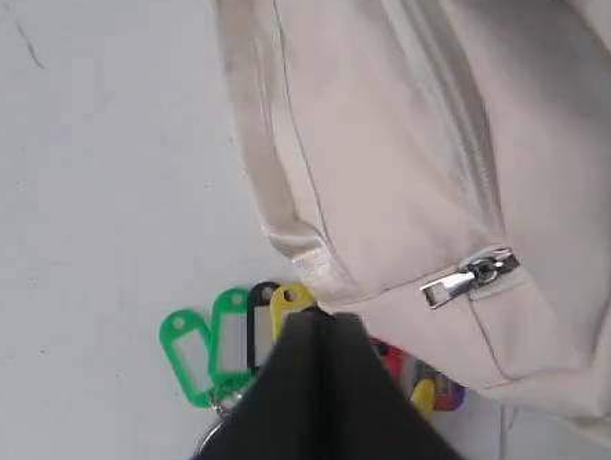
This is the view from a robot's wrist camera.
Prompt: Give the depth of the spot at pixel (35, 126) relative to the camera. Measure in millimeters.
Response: Approx. 359 millimeters.

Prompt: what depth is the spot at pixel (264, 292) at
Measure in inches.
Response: Approx. 13.5 inches.

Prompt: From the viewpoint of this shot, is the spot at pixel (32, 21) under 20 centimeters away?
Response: No.

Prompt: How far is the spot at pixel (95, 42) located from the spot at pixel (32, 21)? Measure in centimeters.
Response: Approx. 3.7 centimeters.

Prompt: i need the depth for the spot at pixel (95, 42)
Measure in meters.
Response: Approx. 0.367 meters.

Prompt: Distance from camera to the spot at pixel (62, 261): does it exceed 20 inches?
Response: No.

